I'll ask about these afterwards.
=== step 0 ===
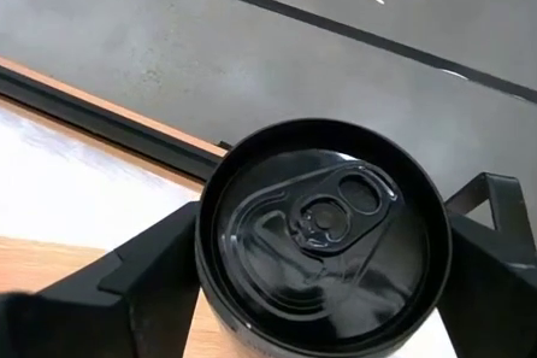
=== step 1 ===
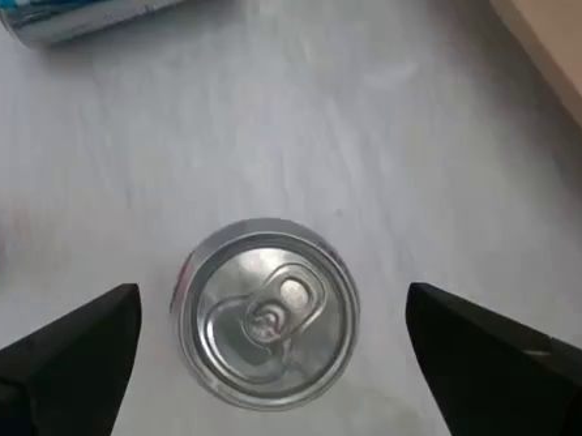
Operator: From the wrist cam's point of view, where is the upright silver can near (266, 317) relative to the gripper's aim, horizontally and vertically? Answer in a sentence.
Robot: Aligning the claw with the upright silver can near (266, 317) in the gripper frame takes 0.1 cm left and 1.6 cm down.
